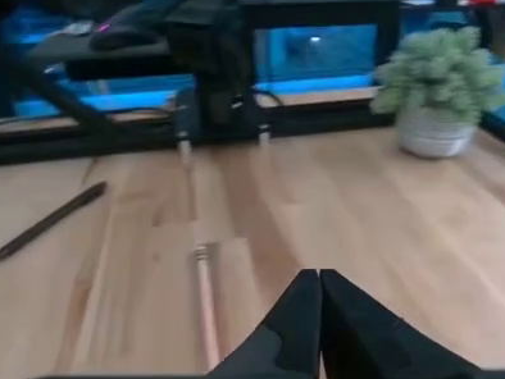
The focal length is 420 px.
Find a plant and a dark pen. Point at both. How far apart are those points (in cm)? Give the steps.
Plant: at (438, 76), depth ≈ 43.9 cm
Dark pen: at (94, 192), depth ≈ 45.1 cm
Gap in the image plane ≈ 39.1 cm
Depth gap = 45.1 − 43.9 = 1.2 cm
Distance = √(gap in the image plane² + depth gap²) = √(39.1² + 1.2²) = 39.1 cm
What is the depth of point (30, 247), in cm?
37.7
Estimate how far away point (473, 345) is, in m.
0.28
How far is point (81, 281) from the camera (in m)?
0.34
